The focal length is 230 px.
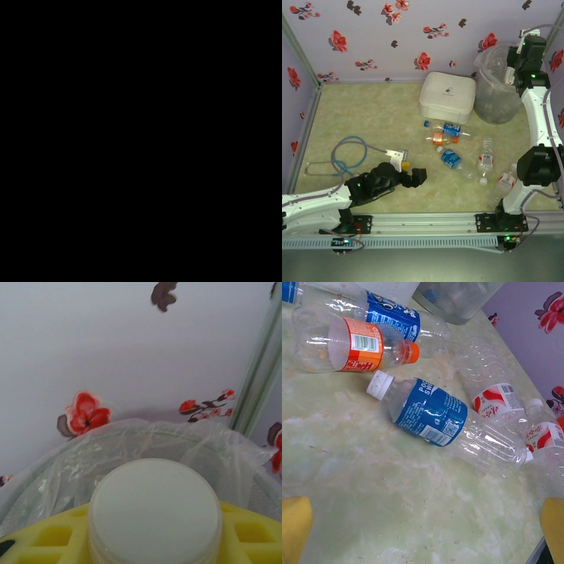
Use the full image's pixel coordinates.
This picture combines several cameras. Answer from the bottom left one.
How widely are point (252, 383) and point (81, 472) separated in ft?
0.99

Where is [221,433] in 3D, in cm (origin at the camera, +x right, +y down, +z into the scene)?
(9.2, 1.2, 25.8)

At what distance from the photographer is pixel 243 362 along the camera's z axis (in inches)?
14.20

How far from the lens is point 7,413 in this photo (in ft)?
1.11

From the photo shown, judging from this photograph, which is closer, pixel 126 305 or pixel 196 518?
pixel 196 518

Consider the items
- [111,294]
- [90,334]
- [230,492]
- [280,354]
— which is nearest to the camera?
[230,492]

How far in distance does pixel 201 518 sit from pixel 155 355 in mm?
288

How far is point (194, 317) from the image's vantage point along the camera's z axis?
0.30m

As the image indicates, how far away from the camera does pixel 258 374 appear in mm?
355

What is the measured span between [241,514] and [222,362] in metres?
0.32

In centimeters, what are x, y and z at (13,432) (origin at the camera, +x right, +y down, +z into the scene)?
(-19.9, 1.4, 36.0)

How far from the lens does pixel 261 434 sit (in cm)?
40.1

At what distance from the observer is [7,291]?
0.24 meters

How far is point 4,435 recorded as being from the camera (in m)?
0.36

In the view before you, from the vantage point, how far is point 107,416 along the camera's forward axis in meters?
0.38

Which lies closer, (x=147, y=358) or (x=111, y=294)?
(x=111, y=294)

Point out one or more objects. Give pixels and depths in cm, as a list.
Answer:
- white-capped bottle (155, 508): 6.5 cm

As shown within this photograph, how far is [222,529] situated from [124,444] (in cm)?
20.9
